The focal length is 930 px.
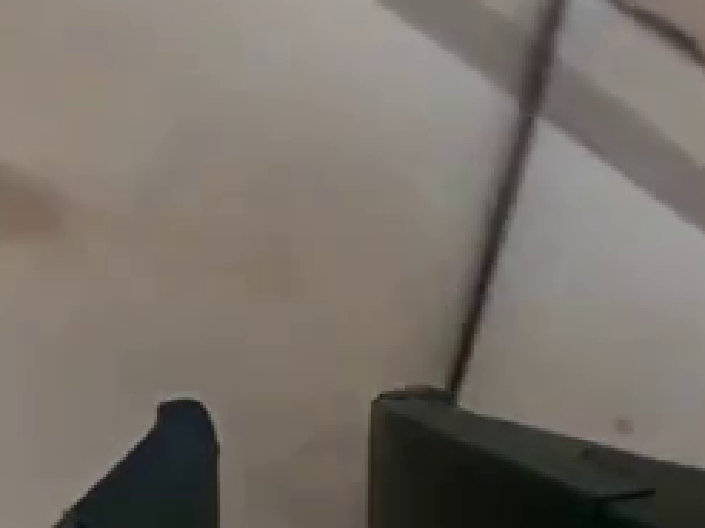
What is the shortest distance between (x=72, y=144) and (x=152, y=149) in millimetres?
11

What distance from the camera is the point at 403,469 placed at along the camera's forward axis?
9.2 centimetres

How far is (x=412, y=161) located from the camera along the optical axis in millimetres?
125

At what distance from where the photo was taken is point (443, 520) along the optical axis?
8.2 cm

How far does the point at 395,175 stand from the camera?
0.12 meters

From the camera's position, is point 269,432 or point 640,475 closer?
point 640,475

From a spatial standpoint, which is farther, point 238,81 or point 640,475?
point 238,81

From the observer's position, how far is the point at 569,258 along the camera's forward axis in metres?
0.13

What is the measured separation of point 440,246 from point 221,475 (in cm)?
4.2

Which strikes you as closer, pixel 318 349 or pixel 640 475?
pixel 640 475

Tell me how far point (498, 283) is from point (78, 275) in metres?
0.06

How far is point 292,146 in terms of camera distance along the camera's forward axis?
0.405 feet

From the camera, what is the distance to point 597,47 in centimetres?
12.6

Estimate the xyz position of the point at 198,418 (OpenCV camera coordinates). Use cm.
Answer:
(-1.7, 1.7, 9.7)

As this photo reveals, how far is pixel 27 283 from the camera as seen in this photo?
12.1 centimetres

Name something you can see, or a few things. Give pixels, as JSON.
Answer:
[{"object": "zip tie", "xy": [529, 78]}]

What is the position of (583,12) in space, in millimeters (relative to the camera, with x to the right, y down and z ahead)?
(29, -32, 126)
